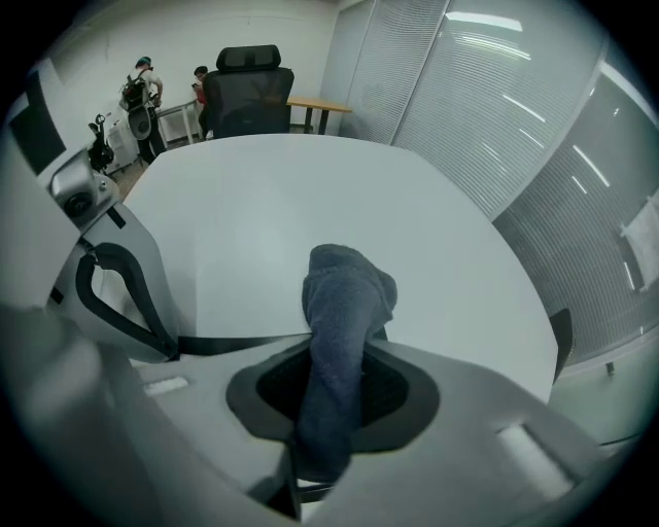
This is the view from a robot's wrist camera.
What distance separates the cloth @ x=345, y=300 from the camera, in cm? 9.1 centimetres
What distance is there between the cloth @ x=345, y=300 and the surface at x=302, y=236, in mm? 118 millimetres
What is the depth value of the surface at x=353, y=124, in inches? 61.8 inches
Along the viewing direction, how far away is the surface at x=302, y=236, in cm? 18.7 centimetres
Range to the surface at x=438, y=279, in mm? 193 millimetres
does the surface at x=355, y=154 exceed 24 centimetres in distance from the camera Yes
